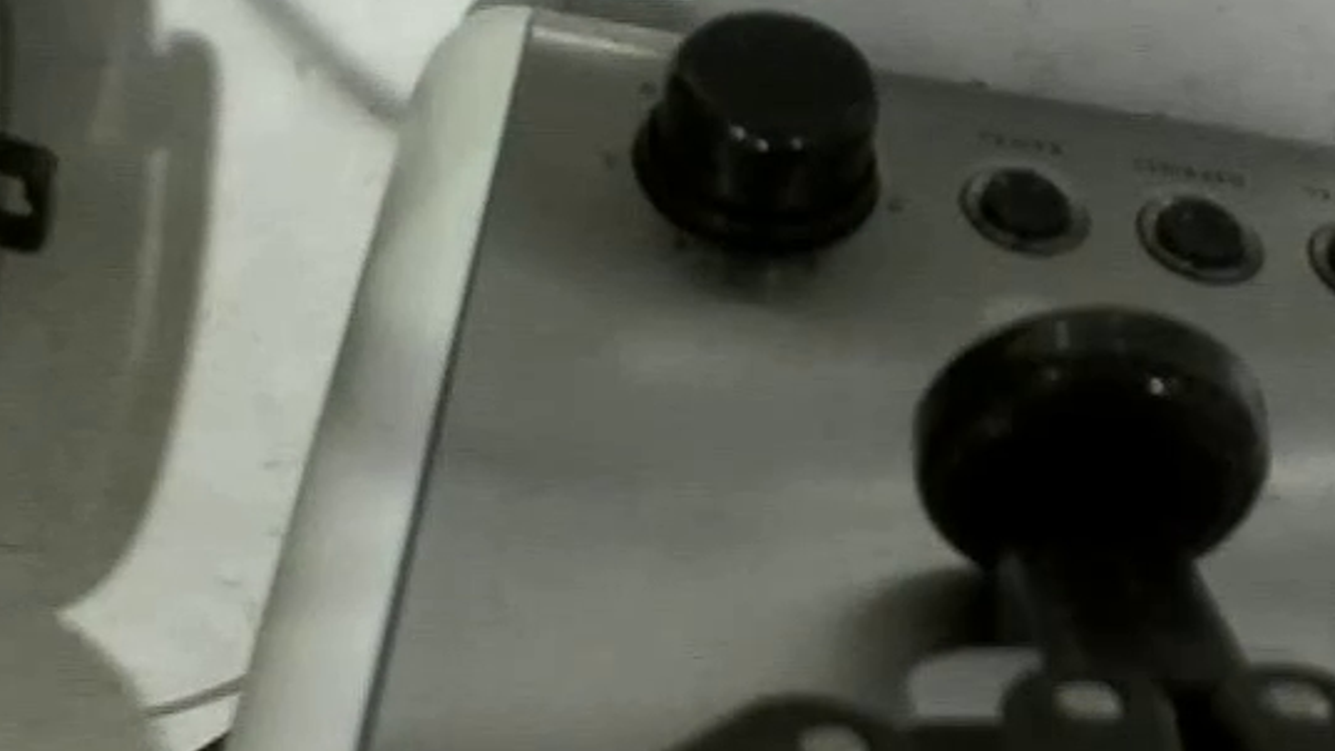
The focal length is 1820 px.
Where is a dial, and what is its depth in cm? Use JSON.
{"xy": [764, 130], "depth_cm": 20.6}
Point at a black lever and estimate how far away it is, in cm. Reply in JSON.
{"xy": [1092, 426], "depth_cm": 16.3}
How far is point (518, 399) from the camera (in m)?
0.194
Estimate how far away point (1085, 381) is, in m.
0.162
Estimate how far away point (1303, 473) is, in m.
0.206
